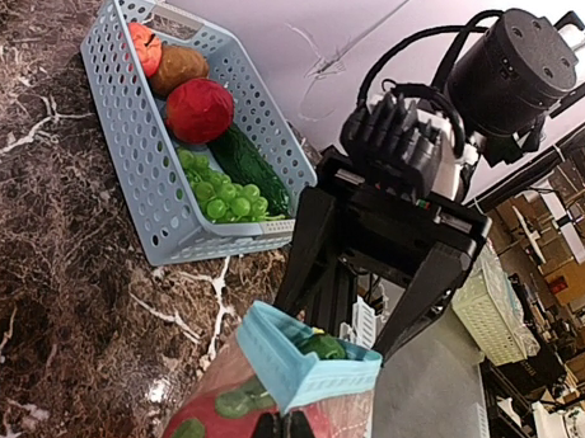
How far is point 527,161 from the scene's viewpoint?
783 mm

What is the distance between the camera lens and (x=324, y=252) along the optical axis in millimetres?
240

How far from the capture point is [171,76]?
45.6cm

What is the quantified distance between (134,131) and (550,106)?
1.017ft

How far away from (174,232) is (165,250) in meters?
0.020

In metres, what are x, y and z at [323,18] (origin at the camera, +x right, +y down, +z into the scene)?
(0.057, -0.346, 0.699)

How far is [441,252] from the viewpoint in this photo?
20.3 cm

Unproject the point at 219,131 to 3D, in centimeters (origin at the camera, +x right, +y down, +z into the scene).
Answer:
(-7.7, -9.2, 45.0)

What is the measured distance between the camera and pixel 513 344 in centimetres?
82.6

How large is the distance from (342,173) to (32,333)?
0.219 meters

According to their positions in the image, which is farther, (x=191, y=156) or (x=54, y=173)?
(x=191, y=156)

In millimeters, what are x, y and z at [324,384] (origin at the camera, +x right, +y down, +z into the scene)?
(9, 45, 112)

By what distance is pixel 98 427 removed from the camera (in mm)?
242

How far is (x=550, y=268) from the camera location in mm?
3797

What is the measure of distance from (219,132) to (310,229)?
0.263 m

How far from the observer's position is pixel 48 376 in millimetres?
235

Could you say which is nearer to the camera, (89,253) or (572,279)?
(89,253)

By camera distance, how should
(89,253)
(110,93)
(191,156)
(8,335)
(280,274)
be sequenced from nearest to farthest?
(8,335) < (89,253) < (110,93) < (191,156) < (280,274)

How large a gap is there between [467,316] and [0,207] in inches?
31.41

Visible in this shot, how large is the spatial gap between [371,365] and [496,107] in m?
0.160

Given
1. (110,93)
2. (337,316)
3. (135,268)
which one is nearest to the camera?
(135,268)

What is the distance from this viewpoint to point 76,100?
0.378 metres

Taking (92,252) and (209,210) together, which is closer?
(92,252)
